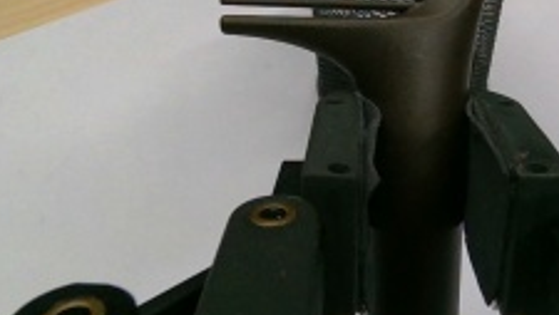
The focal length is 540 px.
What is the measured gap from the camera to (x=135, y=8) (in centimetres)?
32.9

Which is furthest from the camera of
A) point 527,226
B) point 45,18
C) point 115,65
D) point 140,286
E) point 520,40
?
point 45,18

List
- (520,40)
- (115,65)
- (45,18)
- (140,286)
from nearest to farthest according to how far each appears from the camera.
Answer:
(140,286) < (520,40) < (115,65) < (45,18)

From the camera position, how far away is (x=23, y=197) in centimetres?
24.6

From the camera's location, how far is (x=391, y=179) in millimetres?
99

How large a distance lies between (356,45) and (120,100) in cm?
20.2

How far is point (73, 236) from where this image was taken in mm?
229

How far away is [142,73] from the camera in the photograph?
29.0cm

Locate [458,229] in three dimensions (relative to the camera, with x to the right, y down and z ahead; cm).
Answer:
(3.5, 1.4, 10.1)

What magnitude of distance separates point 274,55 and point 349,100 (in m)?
0.19

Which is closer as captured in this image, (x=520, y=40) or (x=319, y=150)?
(x=319, y=150)

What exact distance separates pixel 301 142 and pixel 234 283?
0.18 metres

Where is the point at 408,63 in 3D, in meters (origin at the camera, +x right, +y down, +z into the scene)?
(0.023, -0.017, 0.095)

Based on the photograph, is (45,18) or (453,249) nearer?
(453,249)

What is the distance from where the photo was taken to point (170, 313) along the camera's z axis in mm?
73

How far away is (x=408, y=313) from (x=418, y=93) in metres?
0.04

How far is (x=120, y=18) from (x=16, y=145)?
0.10 meters

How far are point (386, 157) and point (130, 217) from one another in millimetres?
156

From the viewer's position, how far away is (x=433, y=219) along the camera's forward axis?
0.10 metres

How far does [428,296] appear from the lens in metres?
0.10

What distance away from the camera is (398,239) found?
99 mm

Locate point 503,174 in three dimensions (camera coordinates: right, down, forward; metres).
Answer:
(0.033, 0.003, 0.076)
